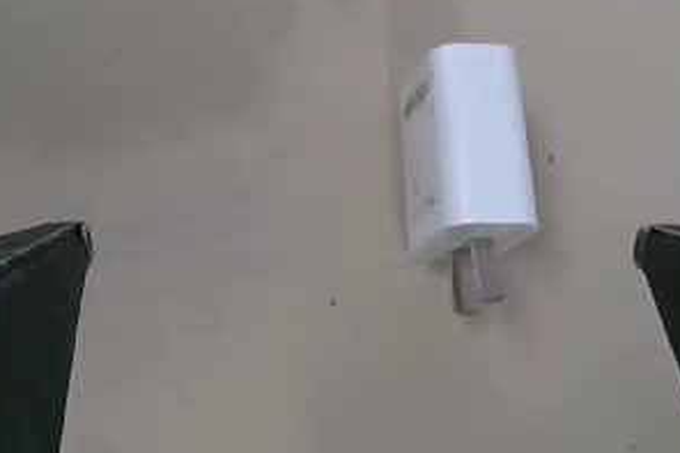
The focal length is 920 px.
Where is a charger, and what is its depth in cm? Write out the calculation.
Location: (469, 148)
Edge pixels: (459, 43), (478, 307)
Size in the image = √((478 − 459)² + (307 − 43)²) = 265 px
Actual size ≈ 6.6 cm
Distance = focal length × actual size / size in the image = 920 × 6.6 / 265 = 22.9 cm
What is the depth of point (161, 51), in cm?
24.4
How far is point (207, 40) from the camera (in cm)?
24.8
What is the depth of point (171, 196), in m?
0.23
